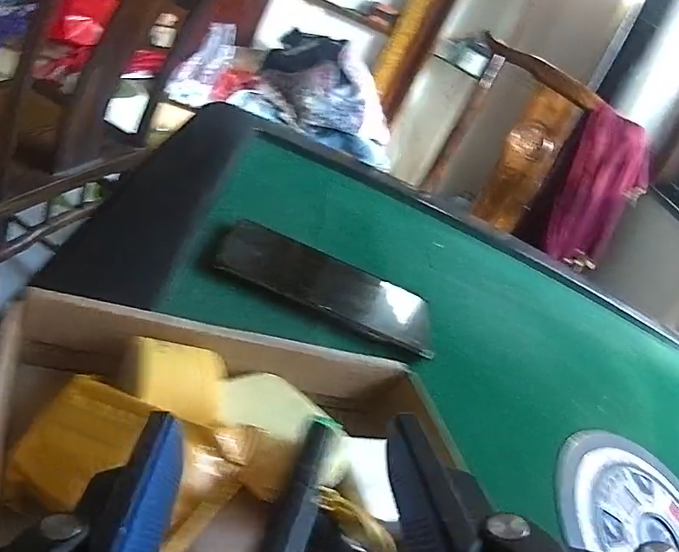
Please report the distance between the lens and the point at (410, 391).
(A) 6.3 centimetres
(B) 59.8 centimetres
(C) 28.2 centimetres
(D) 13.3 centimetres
C
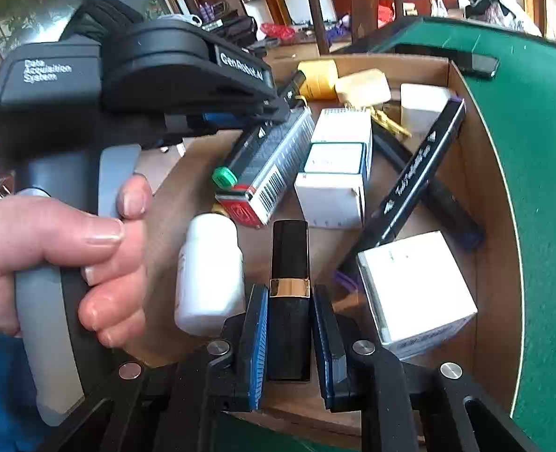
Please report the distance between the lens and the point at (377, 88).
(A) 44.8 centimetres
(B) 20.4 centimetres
B
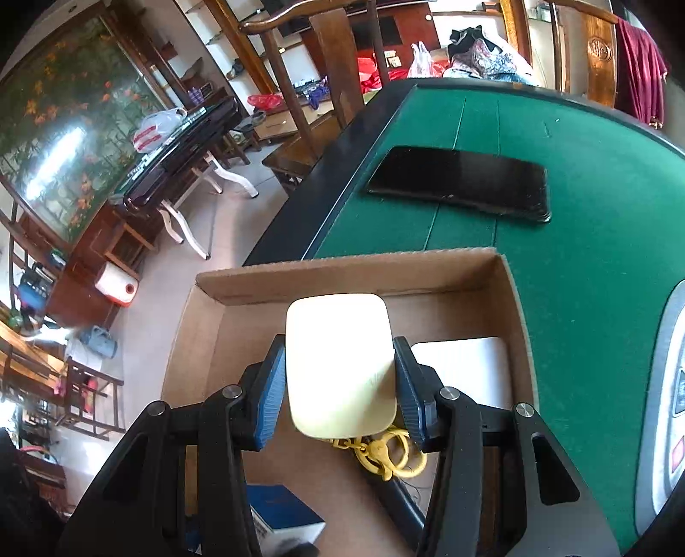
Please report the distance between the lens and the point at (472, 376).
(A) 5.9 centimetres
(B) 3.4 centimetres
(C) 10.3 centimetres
C
